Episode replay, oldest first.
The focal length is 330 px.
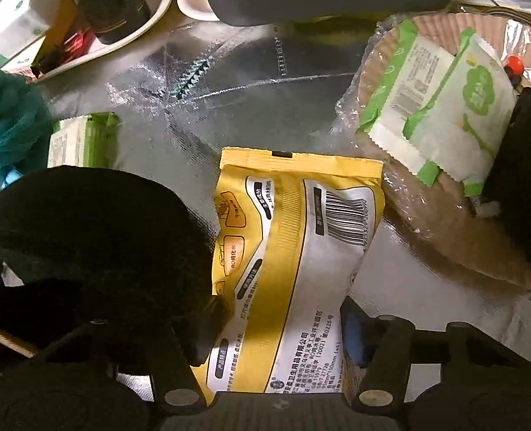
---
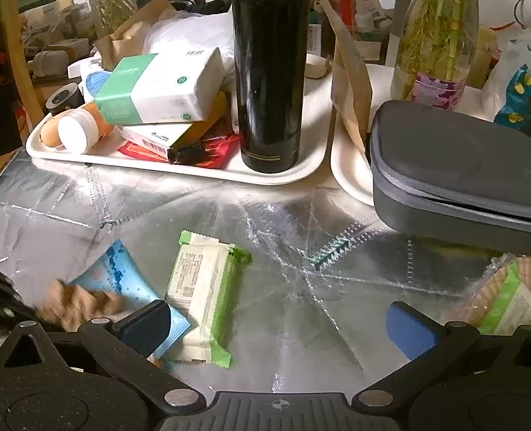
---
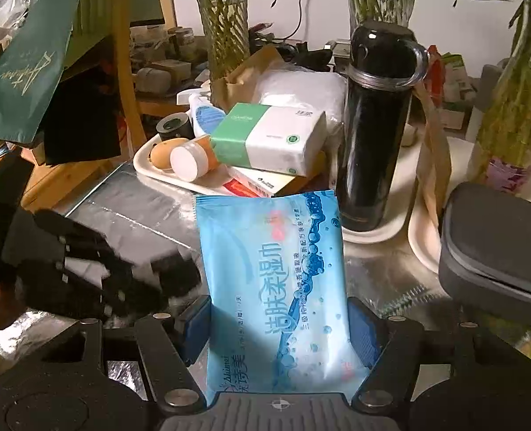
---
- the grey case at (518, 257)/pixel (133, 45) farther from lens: pixel (133, 45)
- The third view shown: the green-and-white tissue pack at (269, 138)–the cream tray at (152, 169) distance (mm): 216
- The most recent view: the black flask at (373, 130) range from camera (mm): 299
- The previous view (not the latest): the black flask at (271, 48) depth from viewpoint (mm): 245
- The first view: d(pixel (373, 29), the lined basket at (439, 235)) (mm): 182
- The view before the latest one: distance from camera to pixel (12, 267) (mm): 286
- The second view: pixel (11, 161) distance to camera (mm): 400
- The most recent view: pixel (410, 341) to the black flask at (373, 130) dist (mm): 259
